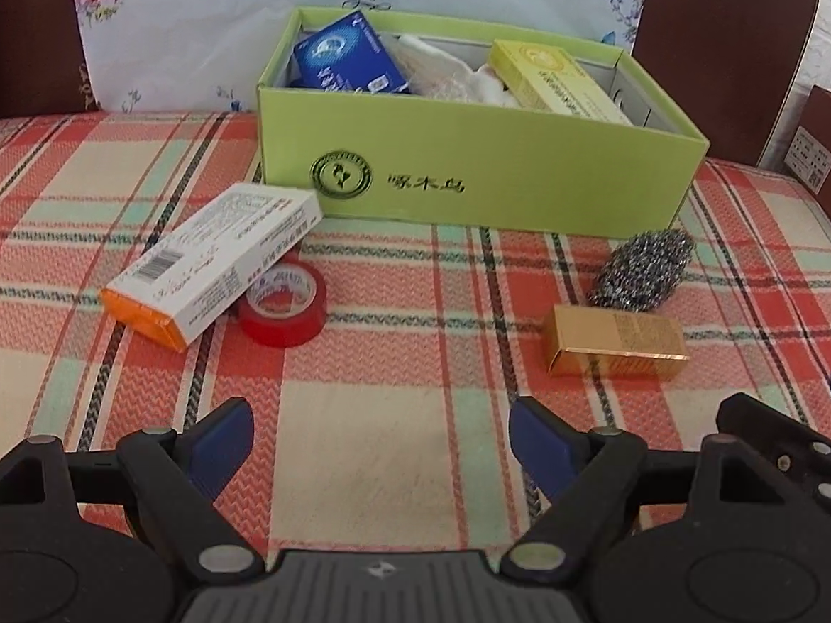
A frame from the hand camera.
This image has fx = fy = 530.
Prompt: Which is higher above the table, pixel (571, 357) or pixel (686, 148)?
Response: Pixel (686, 148).

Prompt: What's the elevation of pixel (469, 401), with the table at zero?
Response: 0.0 inches.

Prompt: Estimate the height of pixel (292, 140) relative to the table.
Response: 2.2 inches.

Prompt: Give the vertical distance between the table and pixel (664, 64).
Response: 3.2 inches.

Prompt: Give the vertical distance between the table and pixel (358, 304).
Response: 0.0 inches.

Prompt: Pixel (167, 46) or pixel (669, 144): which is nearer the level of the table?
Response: Pixel (167, 46).

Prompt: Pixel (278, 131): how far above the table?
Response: 2.4 inches.

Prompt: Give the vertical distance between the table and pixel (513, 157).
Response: 2.3 inches.

